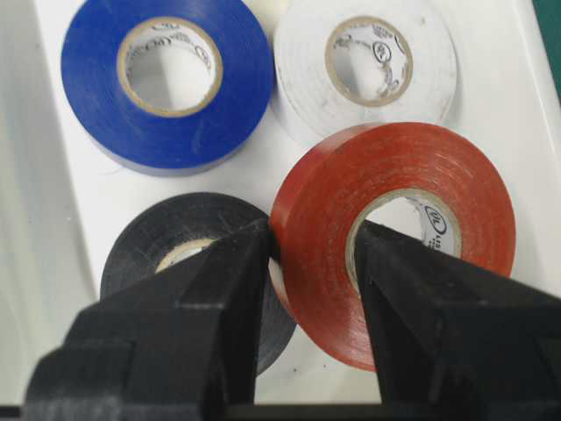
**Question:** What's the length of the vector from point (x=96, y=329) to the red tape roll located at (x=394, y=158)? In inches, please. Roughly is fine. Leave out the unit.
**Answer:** 3

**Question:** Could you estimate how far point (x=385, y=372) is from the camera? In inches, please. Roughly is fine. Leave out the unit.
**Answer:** 5

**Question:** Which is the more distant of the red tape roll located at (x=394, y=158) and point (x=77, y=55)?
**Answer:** point (x=77, y=55)

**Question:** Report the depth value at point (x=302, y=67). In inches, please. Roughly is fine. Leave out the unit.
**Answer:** 8

